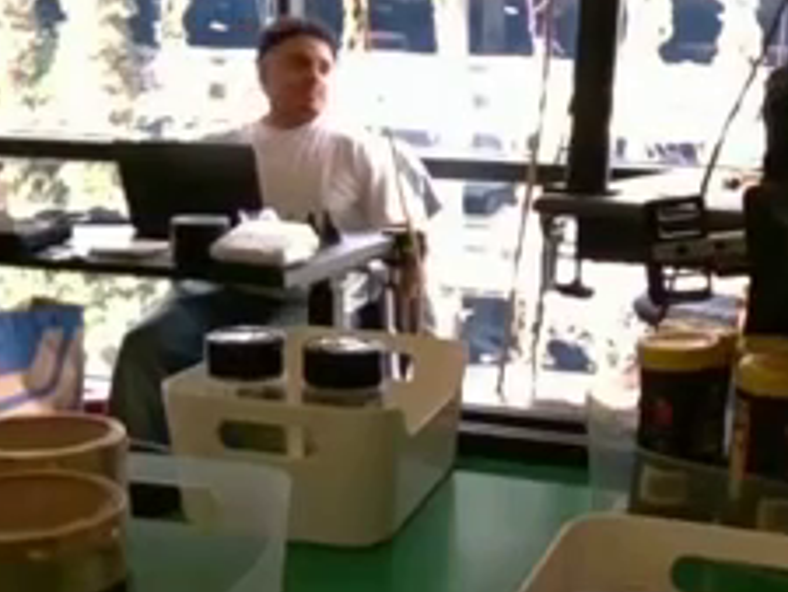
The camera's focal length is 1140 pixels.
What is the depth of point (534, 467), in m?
0.742
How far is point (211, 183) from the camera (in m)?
2.091
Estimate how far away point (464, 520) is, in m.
0.648
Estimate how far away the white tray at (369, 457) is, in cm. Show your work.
True size: about 16.3 cm
Edges: (170, 428), (453, 444)
Size in the image = sqrt((453 - 170)^2 + (444 - 428)^2) = 283 px
Distance from the camera = focal length * true size / size in the image = 1140 * 16.3 / 283 = 65.7 cm
